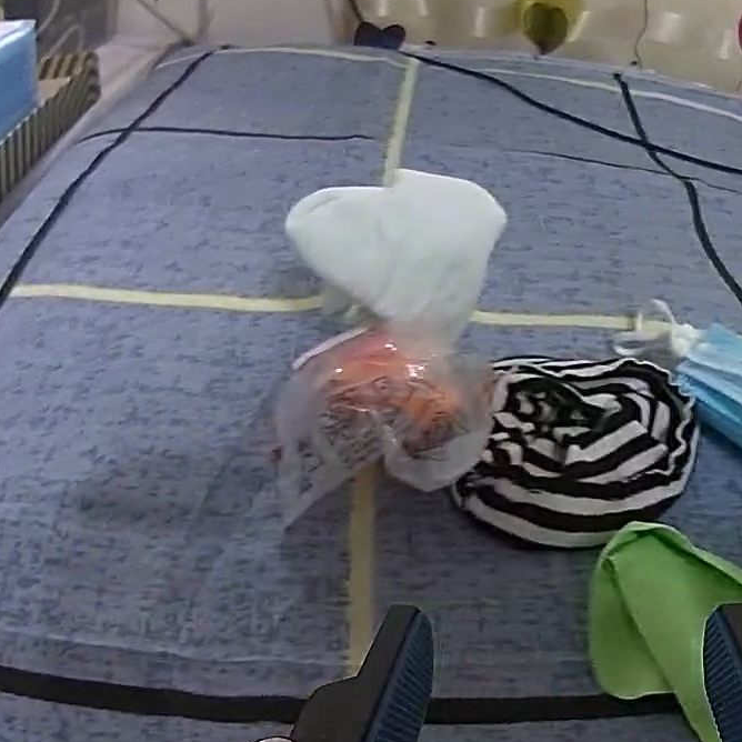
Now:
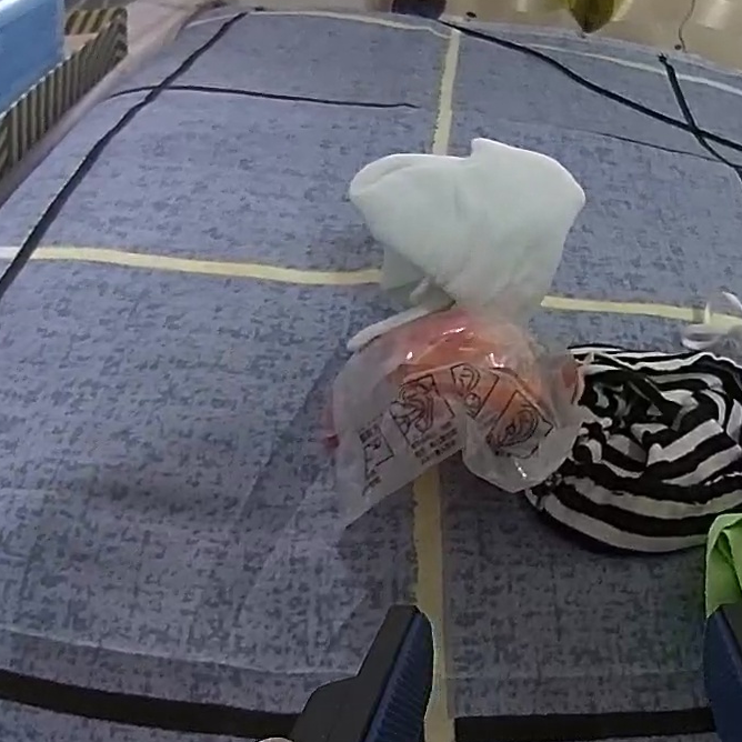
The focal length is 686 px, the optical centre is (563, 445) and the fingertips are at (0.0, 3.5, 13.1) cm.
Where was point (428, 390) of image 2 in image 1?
[352, 402]
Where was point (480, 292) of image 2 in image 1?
[404, 312]
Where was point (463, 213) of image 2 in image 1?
[384, 241]
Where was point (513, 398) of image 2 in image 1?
[428, 406]
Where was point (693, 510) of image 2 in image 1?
[612, 506]
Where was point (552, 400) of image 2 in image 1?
[470, 407]
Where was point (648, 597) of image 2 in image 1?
[567, 590]
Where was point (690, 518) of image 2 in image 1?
[609, 514]
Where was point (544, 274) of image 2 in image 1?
[468, 293]
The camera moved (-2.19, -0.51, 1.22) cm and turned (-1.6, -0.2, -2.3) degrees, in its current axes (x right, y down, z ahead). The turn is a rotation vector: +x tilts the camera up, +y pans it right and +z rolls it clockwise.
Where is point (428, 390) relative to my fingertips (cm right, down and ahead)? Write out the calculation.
Match in image 1: (352, 402)
Lens distortion: too large to triangulate
Estimated depth ≈ 16.1 cm
Right of the camera = (x - centre x) × depth / focal length = (428 - 563) × 16.1 / 686 = -3.2 cm
Down from the camera = (y - centre y) × depth / focal length = (390 - 445) × 16.1 / 686 = -1.3 cm
Offset = (right, down, depth) - fingertips = (-3.2, -1.3, 16.1) - (0.0, 3.5, 13.1) = (-3.2, -4.8, 3.0) cm
Between the fingers? no
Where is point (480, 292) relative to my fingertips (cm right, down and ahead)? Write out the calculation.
Match in image 1: (404, 312)
Lens distortion: small
Without the rotation = (404, 312) rotated by (1.6, 0.2, 2.3) degrees = (411, 286)
Shift in x = 411 - 480 = -69 px
Pixels from centre = 411 - 563 = -152 px
Depth = (focal length × move right - pixels from centre × move ahead) / shift = (686 × (-2.19) - (-152) × 1.22) / (-69) = (-1502.34 - (-185.44)) / (-69) = -1316.9 / (-69) = 19.1 cm
Right of the camera ≈ -2.4 cm
Down from the camera ≈ -4.4 cm
Offset = (right, down, depth) - fingertips = (-2.4, -4.4, 19.1) - (0.0, 3.5, 13.1) = (-2.4, -7.9, 6.0) cm
Between the fingers? no
